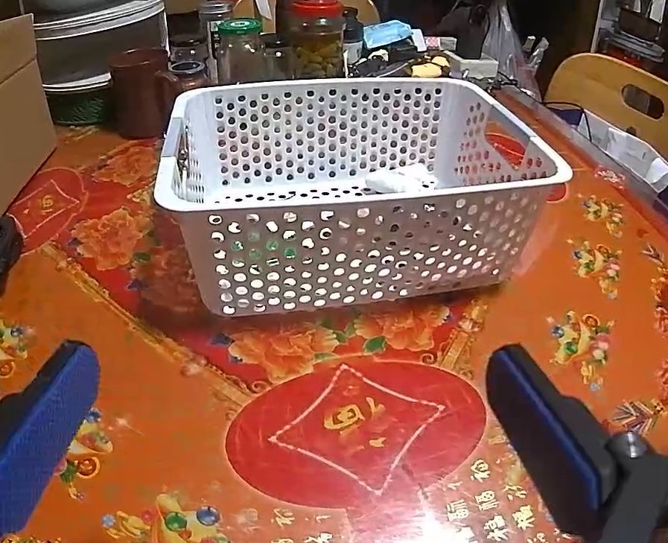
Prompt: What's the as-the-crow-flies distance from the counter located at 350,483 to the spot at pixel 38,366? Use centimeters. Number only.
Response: 25.2

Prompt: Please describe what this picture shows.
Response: The picture shows a white perforated plastic basket with a white item inside, standing on a table with a red and orange patterned covering, with jars and other household items behind it and two gripper fingers in the foreground.

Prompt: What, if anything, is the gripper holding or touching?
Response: The gripper is not holding anything.

